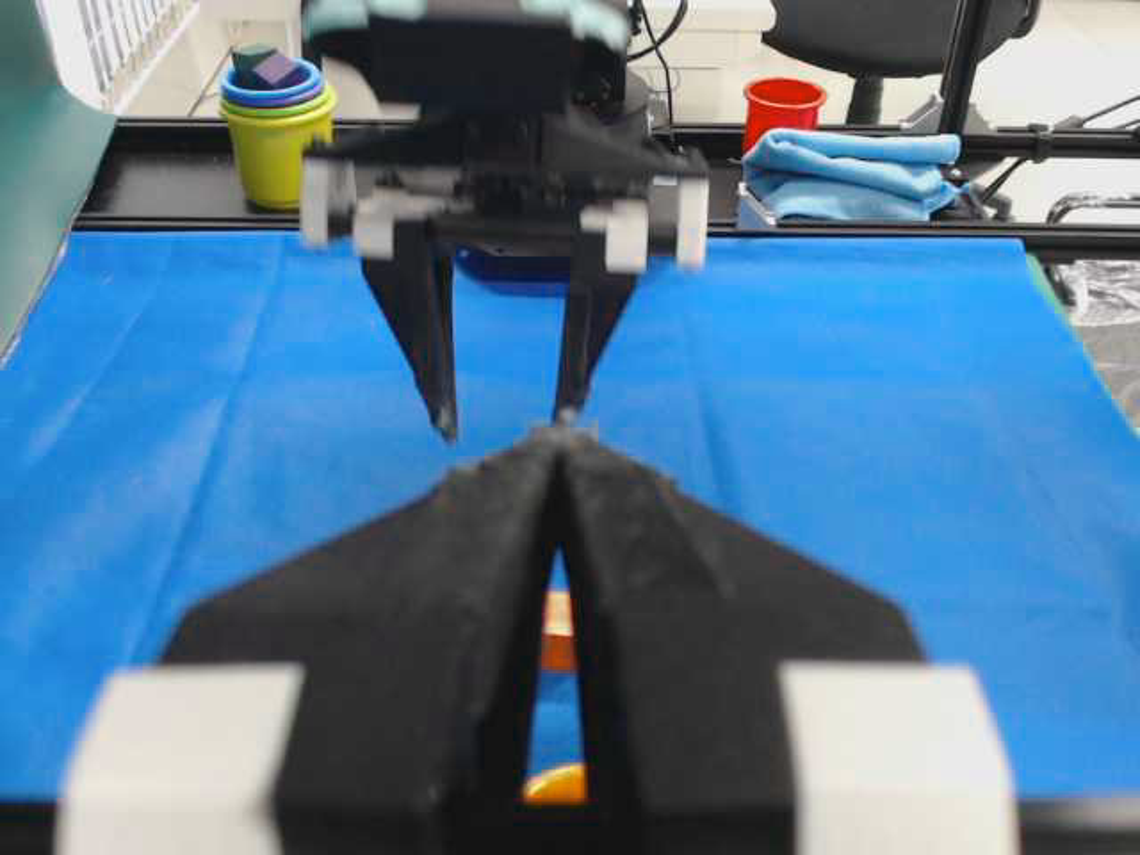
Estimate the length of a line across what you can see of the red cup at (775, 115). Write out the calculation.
Real span ≈ 4.6 cm
Edges: (745, 115), (818, 115)
Span in pixels = 818 - 745 = 73 px
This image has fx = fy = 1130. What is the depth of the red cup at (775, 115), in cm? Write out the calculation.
Depth = focal length × real span / span in pixels = 1130 × 4.6 / 73 = 71.2 cm
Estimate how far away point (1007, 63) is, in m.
2.25
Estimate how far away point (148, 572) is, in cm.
43.5
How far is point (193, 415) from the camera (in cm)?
52.0
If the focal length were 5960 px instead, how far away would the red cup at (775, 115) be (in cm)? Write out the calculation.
Depth = focal length × real span / span in pixels = 5960 × 4.6 / 73 = 375.6 cm
